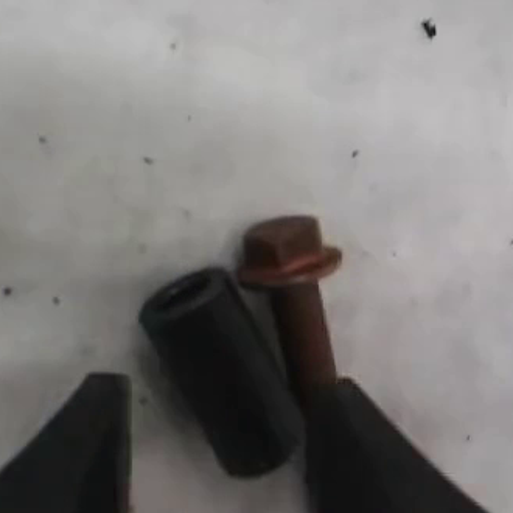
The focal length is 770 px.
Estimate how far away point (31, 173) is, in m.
0.13
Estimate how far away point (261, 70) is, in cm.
14.9
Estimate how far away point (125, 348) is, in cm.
13.7
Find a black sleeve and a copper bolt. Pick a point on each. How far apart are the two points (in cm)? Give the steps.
Black sleeve: at (224, 373), depth: about 13.0 cm
Copper bolt: at (294, 294), depth: about 14.3 cm
Difference in the image plane: about 1.8 cm
Depth difference = 14.3 - 13.0 = 1.3 cm
Total distance = sqrt(difference in the image plane^2 + depth difference^2) = sqrt(1.8^2 + 1.3^2) = 2.2 cm
